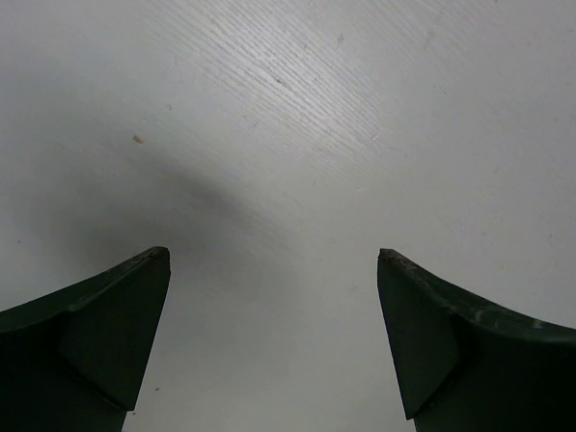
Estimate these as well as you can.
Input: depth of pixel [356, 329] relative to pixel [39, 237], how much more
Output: 7.1 centimetres
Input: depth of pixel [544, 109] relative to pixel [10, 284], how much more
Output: 4.8 centimetres
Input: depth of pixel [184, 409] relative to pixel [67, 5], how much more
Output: 9.0 centimetres
